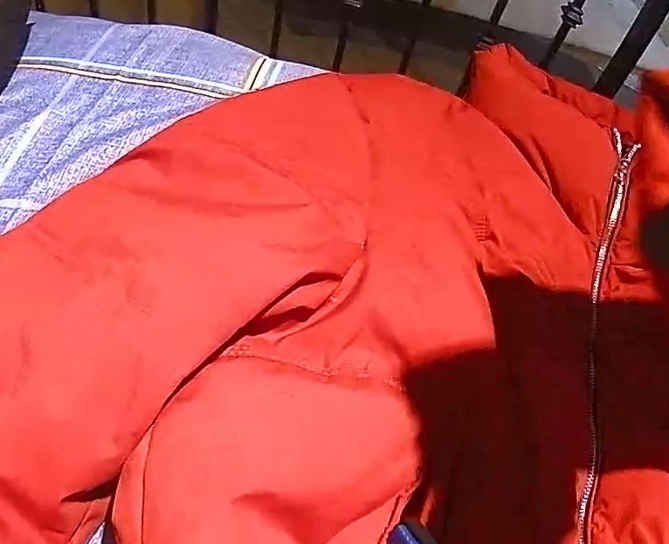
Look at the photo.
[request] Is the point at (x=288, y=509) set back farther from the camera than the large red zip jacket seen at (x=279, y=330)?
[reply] no
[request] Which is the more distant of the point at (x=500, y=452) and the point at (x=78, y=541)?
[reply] the point at (x=500, y=452)
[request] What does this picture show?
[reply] A red zip-up jacket lies in bright sunlight on a blue-and-white patterned cloth, with dark metal bars behind it.
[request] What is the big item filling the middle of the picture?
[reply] A red jacket
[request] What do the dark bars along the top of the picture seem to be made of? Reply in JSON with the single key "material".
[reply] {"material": "metal"}
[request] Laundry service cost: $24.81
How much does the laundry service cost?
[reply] $24.81
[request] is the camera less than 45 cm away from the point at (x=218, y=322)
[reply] yes
